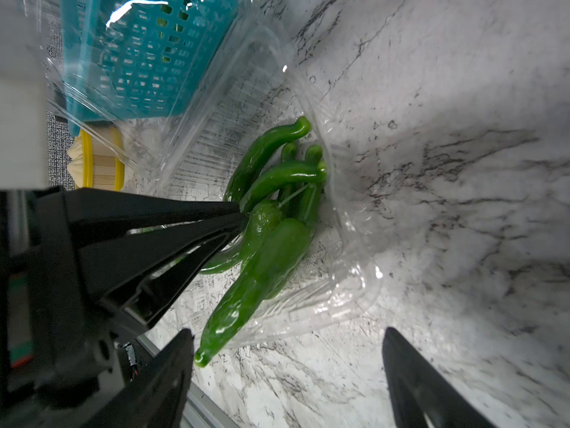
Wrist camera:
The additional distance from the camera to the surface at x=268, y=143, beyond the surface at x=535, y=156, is 8.0 centimetres.
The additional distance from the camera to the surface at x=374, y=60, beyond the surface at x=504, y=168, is 3.6 centimetres.
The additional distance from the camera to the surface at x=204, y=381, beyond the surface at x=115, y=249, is 17.2 centimetres.
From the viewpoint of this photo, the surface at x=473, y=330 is 10.7 centimetres away.
